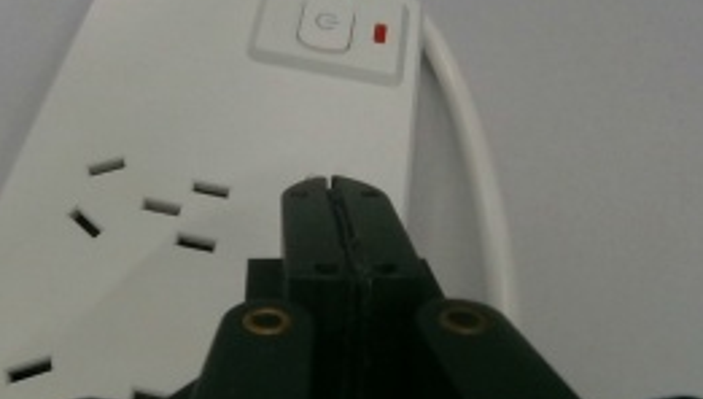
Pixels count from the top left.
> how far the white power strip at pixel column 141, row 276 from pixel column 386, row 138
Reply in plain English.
Approximately 2.5 inches.
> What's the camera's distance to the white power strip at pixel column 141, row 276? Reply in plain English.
Around 4.4 inches.
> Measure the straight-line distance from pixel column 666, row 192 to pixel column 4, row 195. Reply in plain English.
It's about 6.7 inches.
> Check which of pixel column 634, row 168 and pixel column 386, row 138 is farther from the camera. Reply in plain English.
It's pixel column 634, row 168.
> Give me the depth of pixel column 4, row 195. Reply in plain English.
Around 4.4 inches.
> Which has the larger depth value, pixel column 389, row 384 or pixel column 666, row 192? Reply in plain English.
Pixel column 666, row 192, I'd say.
